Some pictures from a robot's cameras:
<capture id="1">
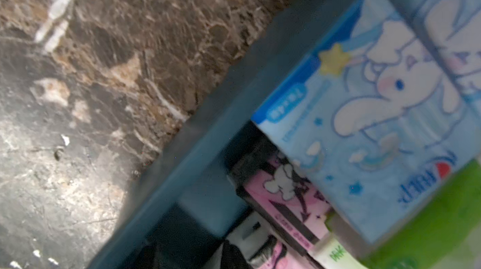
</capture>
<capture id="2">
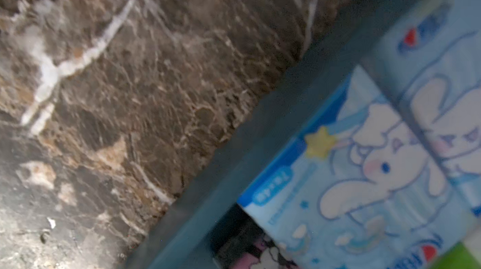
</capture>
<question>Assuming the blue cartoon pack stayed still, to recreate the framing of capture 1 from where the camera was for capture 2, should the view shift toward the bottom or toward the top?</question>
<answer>toward the bottom</answer>
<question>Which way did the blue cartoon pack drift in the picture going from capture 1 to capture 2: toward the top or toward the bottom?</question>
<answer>toward the bottom</answer>
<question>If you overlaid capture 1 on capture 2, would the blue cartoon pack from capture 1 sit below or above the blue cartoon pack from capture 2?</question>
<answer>above</answer>
